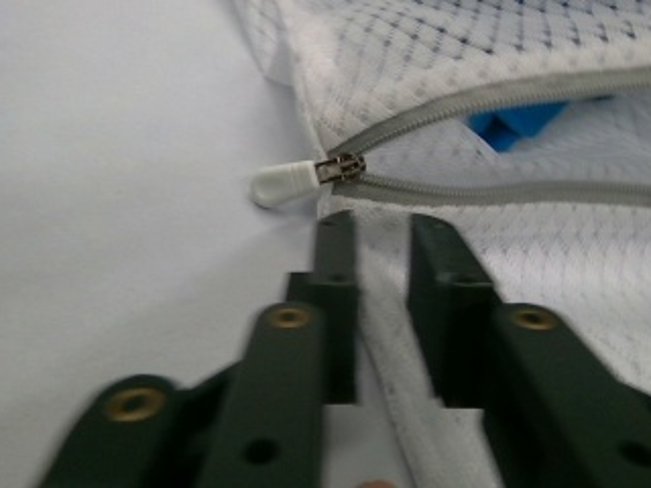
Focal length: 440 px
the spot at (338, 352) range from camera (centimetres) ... 7.6
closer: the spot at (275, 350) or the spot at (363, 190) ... spot at (275, 350)
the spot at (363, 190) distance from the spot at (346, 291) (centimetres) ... 5.2
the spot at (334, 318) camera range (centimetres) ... 7.5
